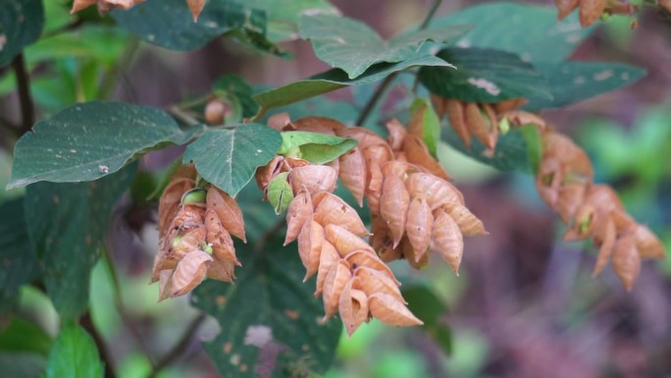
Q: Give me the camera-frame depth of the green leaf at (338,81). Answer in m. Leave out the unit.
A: 0.42
